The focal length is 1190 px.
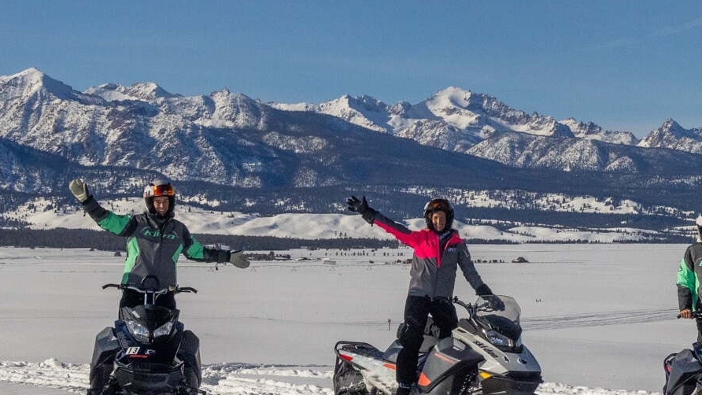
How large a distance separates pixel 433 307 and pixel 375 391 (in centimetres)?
110

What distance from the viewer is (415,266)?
1071 cm

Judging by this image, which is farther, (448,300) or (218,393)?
(218,393)

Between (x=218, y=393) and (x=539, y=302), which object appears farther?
(x=539, y=302)

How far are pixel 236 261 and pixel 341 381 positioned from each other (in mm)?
1769

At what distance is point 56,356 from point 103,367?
24.5 feet

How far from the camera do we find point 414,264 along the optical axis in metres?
10.9

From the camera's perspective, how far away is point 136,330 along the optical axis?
1018 cm

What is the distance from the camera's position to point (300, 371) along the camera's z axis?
50.6 feet

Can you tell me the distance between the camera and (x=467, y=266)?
10596 mm

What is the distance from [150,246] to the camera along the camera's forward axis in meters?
10.4

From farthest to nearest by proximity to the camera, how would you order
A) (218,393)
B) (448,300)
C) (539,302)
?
(539,302) → (218,393) → (448,300)

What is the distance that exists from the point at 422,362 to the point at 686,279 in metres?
2.51

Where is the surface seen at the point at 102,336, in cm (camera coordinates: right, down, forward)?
(-206, 117, 1043)

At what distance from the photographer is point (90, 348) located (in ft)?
61.2

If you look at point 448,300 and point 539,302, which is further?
point 539,302

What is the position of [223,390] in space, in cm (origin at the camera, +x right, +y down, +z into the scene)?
(-136, 211, 1333)

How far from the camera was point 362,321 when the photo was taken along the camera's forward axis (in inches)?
1030

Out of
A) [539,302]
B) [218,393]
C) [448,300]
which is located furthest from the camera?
[539,302]

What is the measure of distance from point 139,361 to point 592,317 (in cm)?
1869

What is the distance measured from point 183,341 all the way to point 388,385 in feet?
6.19

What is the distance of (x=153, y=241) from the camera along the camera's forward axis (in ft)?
34.3

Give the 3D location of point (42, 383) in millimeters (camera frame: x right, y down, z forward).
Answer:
(-3398, 2070, 13899)
